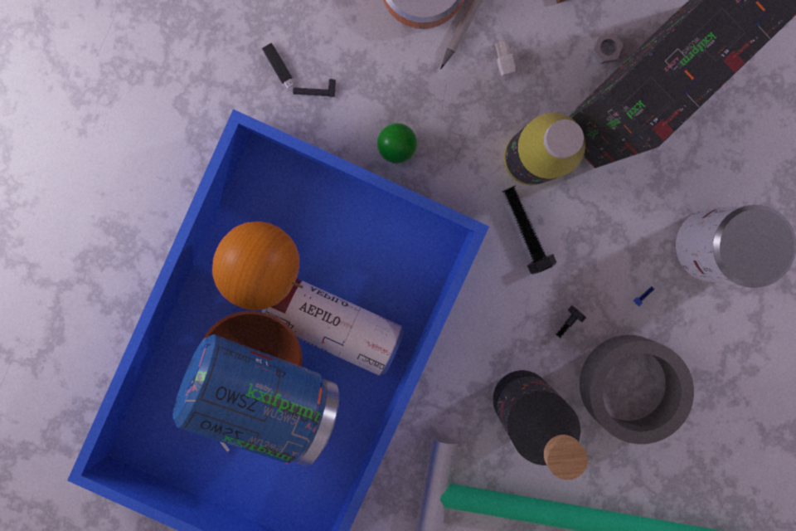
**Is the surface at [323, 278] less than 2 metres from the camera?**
Yes.

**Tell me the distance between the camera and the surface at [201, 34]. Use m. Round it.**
Around 0.84 metres.

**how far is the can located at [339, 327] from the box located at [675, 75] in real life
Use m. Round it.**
Around 0.37 metres.

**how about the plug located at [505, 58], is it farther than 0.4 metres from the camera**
Yes.

